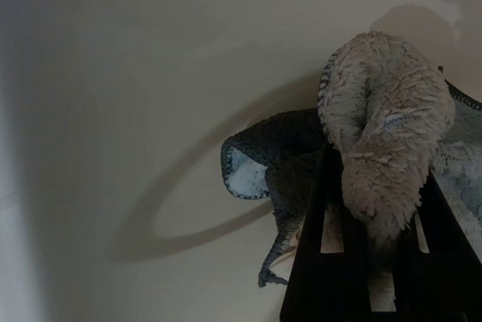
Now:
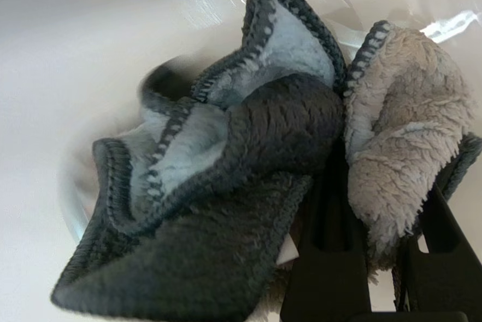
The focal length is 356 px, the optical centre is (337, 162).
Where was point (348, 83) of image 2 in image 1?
moved
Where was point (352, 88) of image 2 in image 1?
moved
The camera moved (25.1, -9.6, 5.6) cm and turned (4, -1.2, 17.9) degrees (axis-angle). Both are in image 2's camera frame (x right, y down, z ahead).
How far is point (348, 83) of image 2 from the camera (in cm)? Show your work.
Same point in image 1: it moved, so can't triangulate
Estimated depth ≈ 10.7 cm
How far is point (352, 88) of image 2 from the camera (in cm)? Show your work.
Same point in image 1: it moved, so can't triangulate
Estimated depth ≈ 10.8 cm
